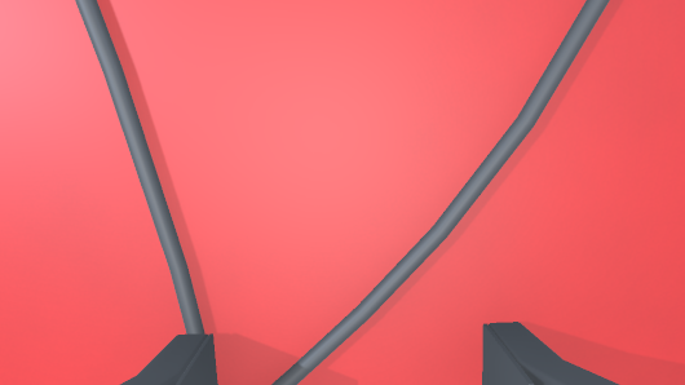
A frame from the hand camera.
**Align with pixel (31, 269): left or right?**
Left.

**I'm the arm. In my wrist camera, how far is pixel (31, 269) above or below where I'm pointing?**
Up 1.1 in.

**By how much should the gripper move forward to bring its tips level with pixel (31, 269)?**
0.2 in.

